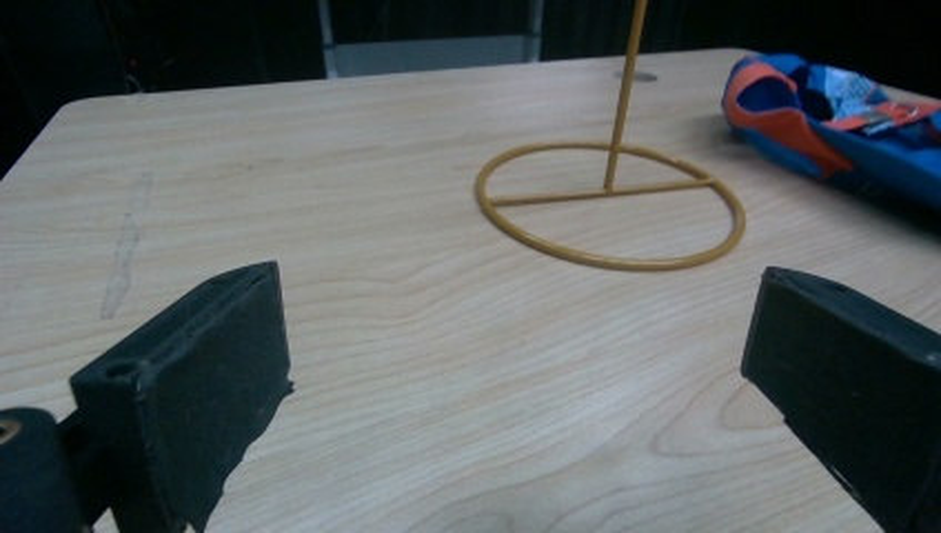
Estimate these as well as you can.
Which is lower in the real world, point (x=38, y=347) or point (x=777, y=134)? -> point (x=38, y=347)
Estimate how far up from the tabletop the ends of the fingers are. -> 0.066m
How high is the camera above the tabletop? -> 0.136m
